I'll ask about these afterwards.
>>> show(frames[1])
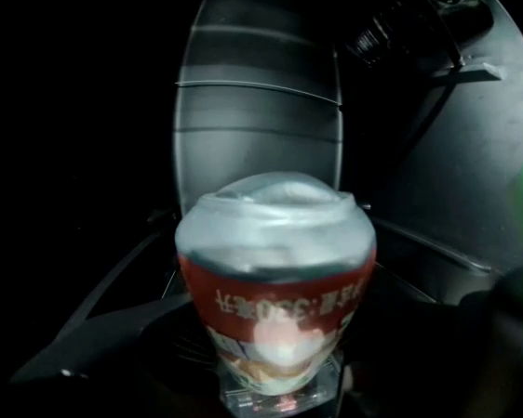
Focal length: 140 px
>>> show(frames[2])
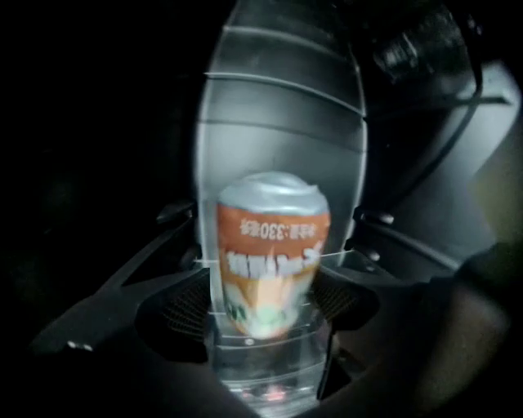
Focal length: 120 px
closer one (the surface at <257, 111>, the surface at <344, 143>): The surface at <257, 111>
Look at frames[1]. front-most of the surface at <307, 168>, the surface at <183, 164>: The surface at <183, 164>
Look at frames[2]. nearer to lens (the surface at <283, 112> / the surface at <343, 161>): The surface at <283, 112>
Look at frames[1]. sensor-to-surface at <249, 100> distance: 18.8 cm
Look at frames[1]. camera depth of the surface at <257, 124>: 19.9 cm
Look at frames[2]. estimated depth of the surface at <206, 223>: 16.9 cm
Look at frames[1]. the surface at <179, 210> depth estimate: 20.0 cm
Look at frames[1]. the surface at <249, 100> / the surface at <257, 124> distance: 4.0 cm
